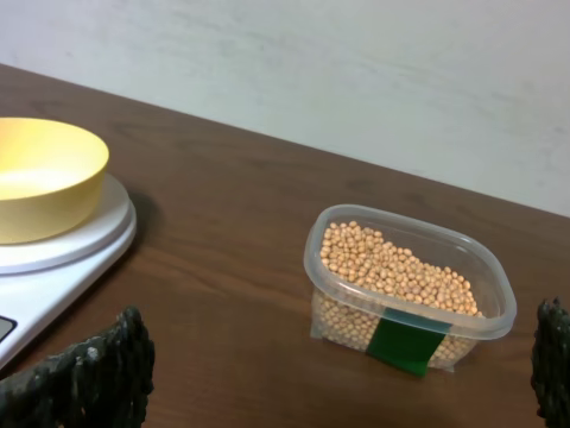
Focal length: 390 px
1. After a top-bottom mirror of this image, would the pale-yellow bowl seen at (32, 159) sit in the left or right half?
Left.
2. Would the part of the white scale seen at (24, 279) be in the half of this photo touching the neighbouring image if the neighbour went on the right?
No.
